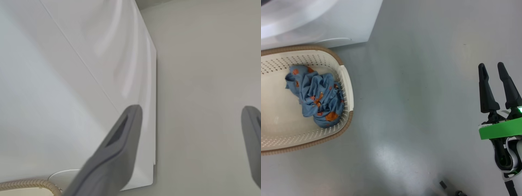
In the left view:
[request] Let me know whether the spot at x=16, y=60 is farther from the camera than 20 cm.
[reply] Yep.
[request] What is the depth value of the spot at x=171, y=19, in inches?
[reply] Roughly 36.1 in.
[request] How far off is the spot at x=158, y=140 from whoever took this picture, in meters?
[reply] Roughly 0.569 m.
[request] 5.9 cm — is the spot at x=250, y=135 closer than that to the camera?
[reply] Nope.
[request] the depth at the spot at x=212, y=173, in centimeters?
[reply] Roughly 46.0 cm.
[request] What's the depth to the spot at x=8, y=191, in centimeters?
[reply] Roughly 46.6 cm.
